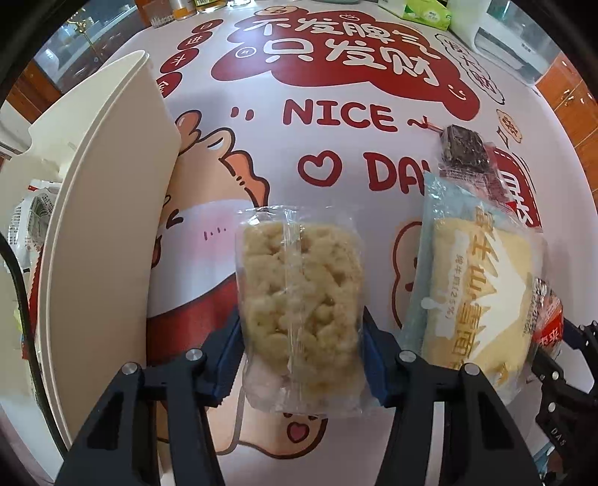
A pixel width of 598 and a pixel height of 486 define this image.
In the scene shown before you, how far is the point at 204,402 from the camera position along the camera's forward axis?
0.061m

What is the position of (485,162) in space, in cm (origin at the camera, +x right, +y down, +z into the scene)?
(15.6, -7.6, 13.1)

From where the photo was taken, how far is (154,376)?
0.203ft

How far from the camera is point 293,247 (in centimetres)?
9.9

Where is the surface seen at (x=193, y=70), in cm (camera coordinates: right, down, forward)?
(-11.7, -20.6, 17.7)

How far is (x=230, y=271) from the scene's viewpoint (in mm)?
131

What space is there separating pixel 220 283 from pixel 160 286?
44 mm

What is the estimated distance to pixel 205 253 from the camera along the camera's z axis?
0.133m

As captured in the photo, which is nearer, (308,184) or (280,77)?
(308,184)

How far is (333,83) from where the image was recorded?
164 millimetres

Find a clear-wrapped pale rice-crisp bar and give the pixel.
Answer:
(299, 310)

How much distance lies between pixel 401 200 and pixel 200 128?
163mm

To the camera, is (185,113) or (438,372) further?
(185,113)

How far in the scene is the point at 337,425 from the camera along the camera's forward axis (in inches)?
4.34

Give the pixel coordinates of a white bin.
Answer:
[101,224]

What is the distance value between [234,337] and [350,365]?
53mm

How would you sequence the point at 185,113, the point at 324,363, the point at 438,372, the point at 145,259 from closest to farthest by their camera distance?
the point at 438,372
the point at 324,363
the point at 145,259
the point at 185,113

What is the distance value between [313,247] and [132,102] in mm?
121

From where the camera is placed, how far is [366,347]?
0.090 metres
